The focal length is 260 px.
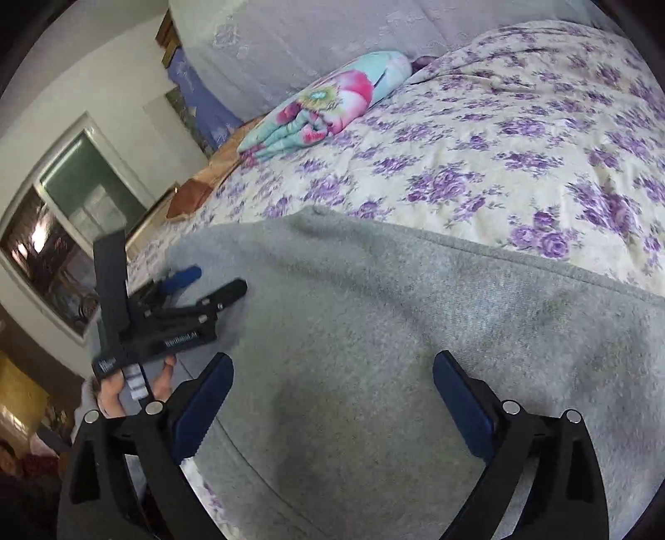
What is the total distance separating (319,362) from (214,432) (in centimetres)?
9.1

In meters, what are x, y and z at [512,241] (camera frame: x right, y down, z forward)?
(0.115, -0.027, 0.135)

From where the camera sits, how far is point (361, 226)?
0.17m

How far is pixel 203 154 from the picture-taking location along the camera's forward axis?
1.54m

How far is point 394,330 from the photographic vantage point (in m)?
0.13

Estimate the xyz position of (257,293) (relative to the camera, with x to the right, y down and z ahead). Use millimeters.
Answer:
(-65, 9, 210)

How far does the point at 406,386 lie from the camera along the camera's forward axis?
0.11 meters

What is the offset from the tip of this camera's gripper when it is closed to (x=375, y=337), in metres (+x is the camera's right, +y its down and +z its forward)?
(0.021, -0.008, 0.004)

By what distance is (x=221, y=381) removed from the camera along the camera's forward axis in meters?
0.09

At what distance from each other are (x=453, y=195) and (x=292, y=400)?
0.658ft

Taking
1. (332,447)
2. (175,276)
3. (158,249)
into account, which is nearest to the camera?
(332,447)

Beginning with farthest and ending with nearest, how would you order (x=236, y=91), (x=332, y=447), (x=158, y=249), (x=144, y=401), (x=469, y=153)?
(x=236, y=91) > (x=158, y=249) > (x=469, y=153) > (x=144, y=401) > (x=332, y=447)

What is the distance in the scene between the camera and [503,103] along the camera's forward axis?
0.899 feet

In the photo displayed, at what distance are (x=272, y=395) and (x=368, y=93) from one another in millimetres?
591

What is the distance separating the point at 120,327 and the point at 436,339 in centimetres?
21.4

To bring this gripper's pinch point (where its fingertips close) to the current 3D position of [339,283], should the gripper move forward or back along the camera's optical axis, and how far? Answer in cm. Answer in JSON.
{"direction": "forward", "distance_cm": 4.1}

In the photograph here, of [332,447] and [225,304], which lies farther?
[225,304]

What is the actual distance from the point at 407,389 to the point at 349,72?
65.0 centimetres

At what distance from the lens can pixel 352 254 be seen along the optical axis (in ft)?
0.55

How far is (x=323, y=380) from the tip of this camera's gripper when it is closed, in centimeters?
1.8

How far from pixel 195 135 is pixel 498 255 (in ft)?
6.57

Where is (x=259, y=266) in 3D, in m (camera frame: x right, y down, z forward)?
(-0.068, -0.016, 0.225)

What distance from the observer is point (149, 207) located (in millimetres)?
1399

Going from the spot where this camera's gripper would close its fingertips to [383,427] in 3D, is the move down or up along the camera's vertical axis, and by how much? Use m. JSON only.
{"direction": "down", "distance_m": 0.030}

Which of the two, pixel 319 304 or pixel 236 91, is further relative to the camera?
pixel 236 91

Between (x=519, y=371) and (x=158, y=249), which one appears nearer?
(x=519, y=371)

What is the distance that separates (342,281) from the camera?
0.17 meters
